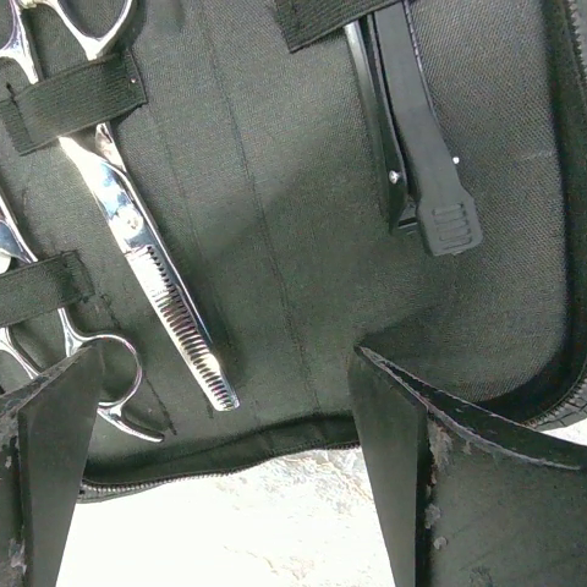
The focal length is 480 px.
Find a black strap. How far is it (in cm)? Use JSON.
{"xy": [99, 91], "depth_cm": 13.4}
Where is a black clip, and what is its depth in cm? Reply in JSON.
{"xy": [424, 192], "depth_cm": 10.9}
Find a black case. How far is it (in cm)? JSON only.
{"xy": [248, 147], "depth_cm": 14.7}
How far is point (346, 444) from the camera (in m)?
0.161
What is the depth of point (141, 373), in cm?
16.1
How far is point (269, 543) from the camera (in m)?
0.187
